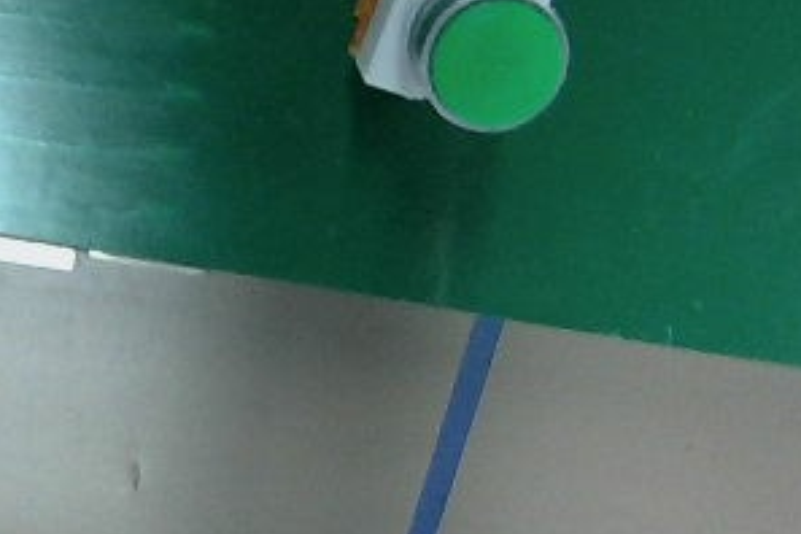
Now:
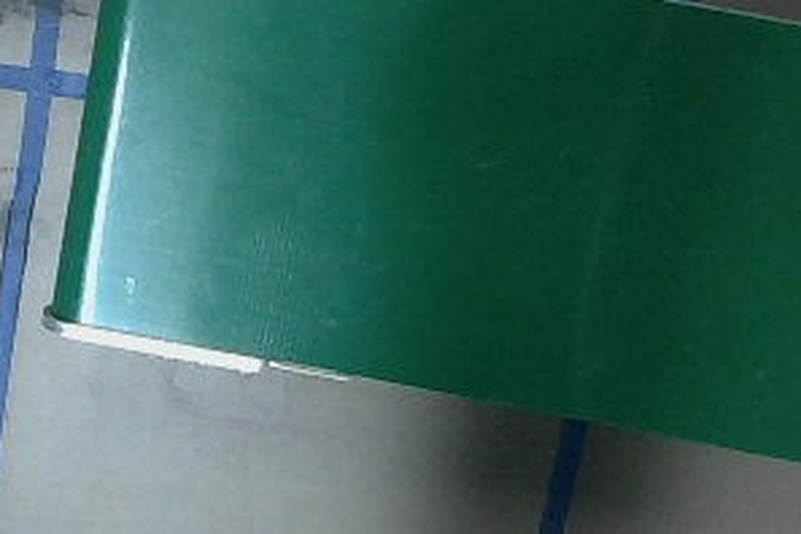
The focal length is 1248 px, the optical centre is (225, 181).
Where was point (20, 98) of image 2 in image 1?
out of view
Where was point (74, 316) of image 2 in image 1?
out of view
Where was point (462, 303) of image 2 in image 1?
[366, 168]
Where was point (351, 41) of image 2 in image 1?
out of view
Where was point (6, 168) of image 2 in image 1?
out of view
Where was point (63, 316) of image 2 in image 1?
out of view
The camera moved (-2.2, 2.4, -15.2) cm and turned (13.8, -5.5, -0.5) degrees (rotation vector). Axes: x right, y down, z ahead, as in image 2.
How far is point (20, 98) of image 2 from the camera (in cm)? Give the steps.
Match in image 1: out of view, so can't triangulate
Estimated depth ≈ 50.5 cm
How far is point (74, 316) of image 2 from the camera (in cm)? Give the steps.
Match in image 1: out of view, so can't triangulate
Estimated depth ≈ 44.5 cm
